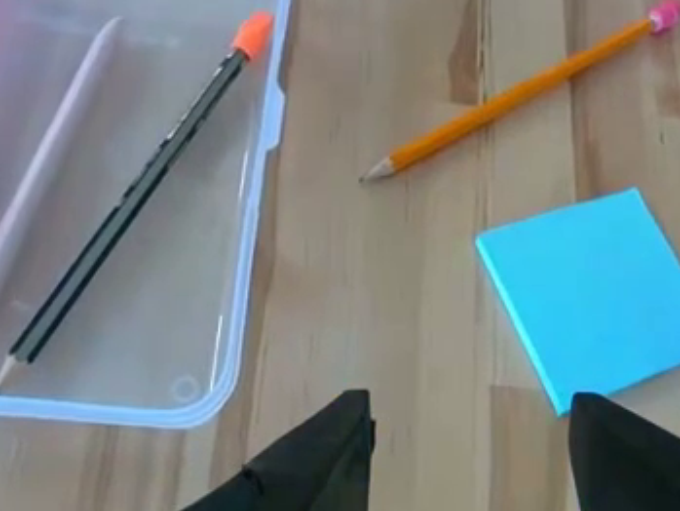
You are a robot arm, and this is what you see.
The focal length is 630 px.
- in this photo, which way does the orange pencil at x=661, y=22 have to slide to end up at the dark pencil at x=254, y=34: right or left? Format: JSON
- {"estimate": "left"}
- Should the gripper move down or up in the image if it needs to back off from the dark pencil at x=254, y=34? Format: JSON
- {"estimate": "down"}
- Would the fingertips end up beyond the dark pencil at x=254, y=34 if the gripper moved forward exactly 80 mm? Format: JSON
- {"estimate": false}
